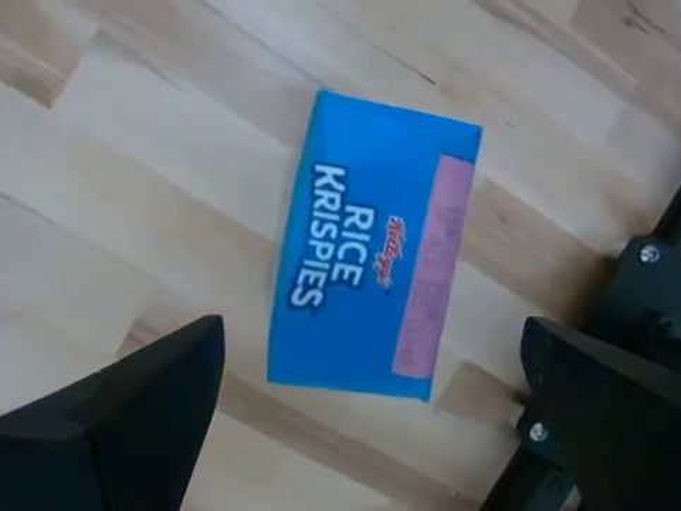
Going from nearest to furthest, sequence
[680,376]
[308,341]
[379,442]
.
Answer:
[680,376], [308,341], [379,442]

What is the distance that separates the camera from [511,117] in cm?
24.3

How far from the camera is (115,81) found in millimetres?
210

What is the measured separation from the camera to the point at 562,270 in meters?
0.257

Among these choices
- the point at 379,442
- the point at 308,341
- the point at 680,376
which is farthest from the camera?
the point at 379,442

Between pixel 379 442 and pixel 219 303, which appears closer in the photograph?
pixel 219 303

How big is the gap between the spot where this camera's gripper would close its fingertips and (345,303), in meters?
0.011

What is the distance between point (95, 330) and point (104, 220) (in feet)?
0.174

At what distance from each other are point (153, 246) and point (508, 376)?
20.2 cm

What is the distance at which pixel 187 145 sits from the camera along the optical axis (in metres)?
0.218

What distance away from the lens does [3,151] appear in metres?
0.205

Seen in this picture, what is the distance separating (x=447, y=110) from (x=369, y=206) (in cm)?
15.1

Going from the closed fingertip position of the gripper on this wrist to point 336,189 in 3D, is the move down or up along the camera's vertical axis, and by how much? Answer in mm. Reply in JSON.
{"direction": "up", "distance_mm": 35}

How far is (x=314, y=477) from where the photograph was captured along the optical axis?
0.806 ft

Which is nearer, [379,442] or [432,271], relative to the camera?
[432,271]

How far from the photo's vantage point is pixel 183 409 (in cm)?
8.3

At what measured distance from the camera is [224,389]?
0.764ft

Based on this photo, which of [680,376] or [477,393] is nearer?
[680,376]

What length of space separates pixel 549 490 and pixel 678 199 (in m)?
0.177

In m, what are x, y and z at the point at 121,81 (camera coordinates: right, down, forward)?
(-0.101, -0.080, 0.210)

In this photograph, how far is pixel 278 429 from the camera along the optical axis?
0.240 meters

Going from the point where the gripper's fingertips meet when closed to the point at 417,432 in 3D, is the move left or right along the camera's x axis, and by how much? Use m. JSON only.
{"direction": "right", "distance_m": 0.034}

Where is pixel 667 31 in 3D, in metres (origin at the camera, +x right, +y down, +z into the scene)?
(0.179, -0.122, 0.252)

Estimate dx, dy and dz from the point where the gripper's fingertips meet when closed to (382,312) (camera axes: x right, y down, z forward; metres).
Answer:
(0.001, -0.006, 0.002)

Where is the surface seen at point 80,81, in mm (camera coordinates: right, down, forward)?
(-119, -79, 207)

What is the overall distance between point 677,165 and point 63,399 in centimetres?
31.2

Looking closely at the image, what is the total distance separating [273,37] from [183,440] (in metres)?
0.193
